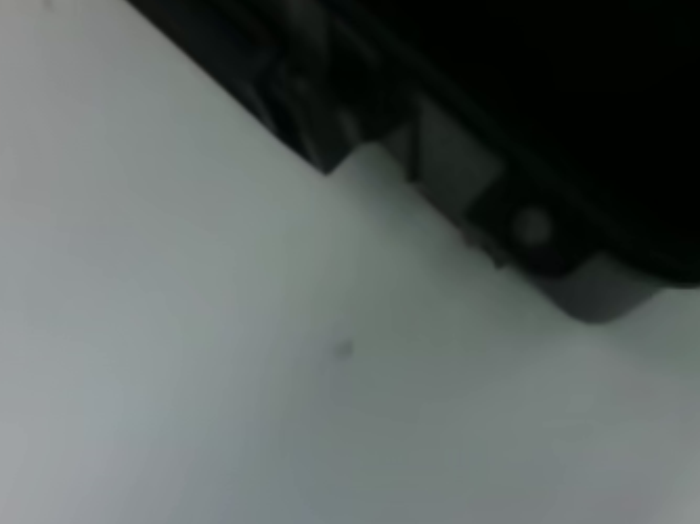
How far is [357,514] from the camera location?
0.298 meters

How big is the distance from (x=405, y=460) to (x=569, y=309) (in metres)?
0.050

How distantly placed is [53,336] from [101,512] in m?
0.043

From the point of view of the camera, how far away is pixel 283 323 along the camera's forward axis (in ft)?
0.996

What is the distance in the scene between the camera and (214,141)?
0.311 meters

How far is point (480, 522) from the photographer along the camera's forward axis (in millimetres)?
298

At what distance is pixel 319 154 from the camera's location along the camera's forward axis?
0.275 m

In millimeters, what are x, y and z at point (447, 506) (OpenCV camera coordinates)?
(22, 55, 298)

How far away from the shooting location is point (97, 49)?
318 millimetres

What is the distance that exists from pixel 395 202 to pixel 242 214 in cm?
3.6

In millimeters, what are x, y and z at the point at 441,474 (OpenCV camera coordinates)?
(20, 48, 299)

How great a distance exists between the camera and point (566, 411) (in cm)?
30.1

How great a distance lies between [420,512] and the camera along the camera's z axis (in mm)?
298

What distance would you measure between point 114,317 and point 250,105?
0.060 metres

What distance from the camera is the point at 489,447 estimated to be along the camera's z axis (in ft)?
0.984

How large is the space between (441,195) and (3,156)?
0.110 m

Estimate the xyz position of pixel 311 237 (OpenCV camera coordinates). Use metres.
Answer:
(-0.009, -0.006, 0.306)
